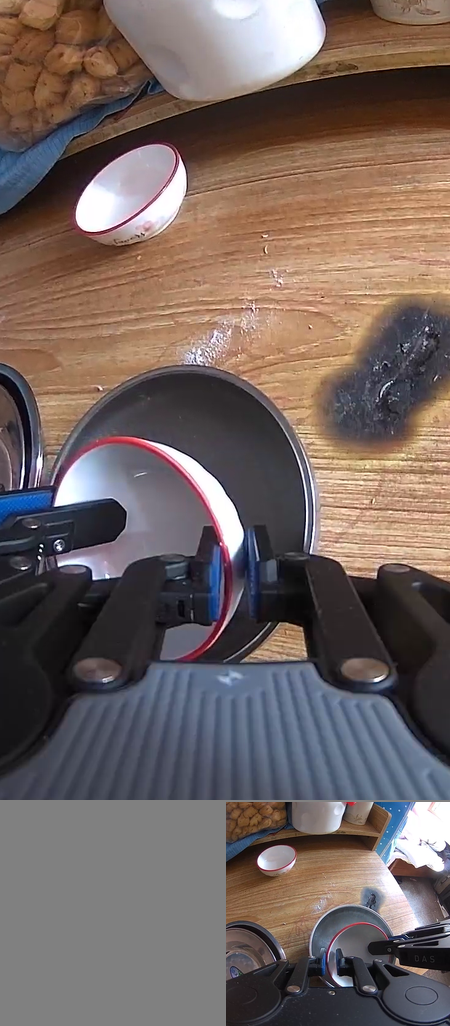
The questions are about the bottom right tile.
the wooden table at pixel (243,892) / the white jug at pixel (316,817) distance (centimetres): 21
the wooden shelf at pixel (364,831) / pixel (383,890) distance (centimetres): 17
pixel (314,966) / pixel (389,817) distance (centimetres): 37
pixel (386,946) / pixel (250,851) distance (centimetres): 40
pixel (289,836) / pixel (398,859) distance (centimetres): 103
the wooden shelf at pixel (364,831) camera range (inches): 11
